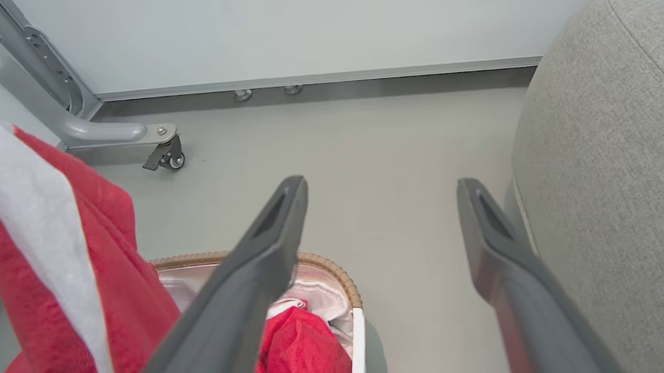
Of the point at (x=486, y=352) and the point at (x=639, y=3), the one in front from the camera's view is the point at (x=639, y=3).
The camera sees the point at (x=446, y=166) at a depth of 597mm.
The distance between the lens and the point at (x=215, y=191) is 673mm.
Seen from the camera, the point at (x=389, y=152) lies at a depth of 642mm.
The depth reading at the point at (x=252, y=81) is 722mm.
